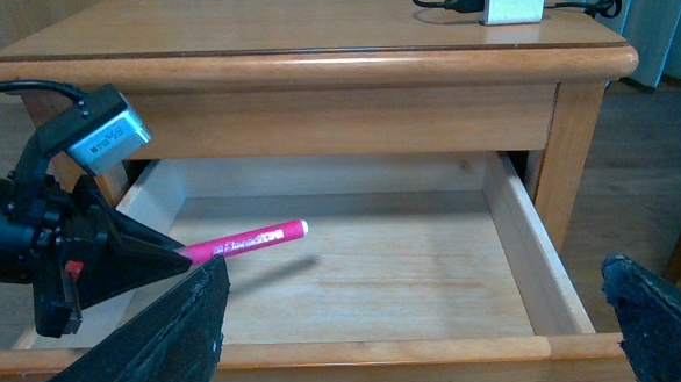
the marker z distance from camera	0.351 metres
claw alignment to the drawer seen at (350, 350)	Left: 0.019 metres / down: 0.127 metres
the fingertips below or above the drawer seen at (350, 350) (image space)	Above
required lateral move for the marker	Left
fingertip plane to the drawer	0.078 metres
